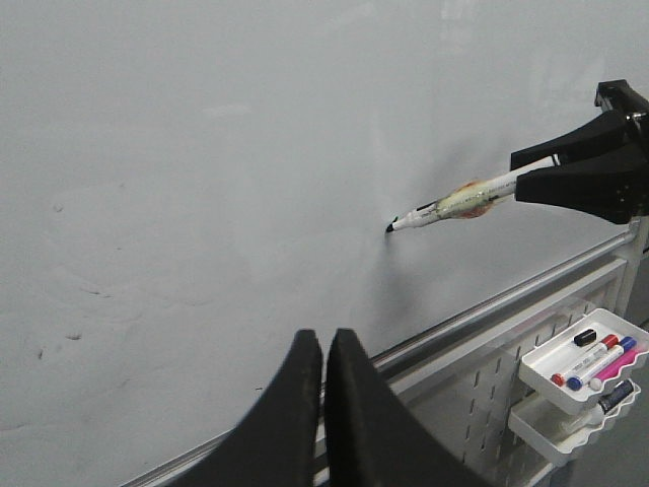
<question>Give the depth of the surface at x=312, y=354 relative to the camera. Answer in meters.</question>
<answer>Around 0.10 meters</answer>
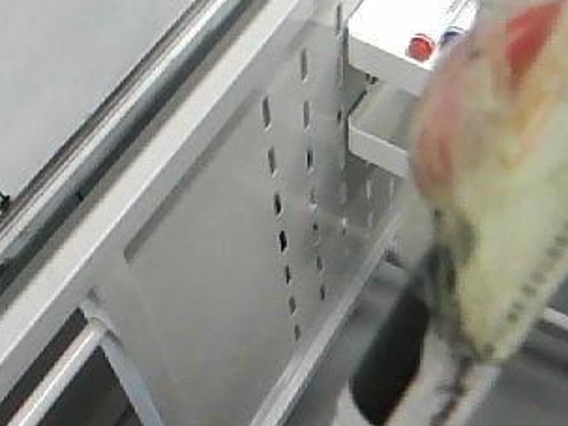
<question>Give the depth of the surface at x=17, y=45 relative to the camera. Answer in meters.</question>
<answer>Around 0.30 meters</answer>
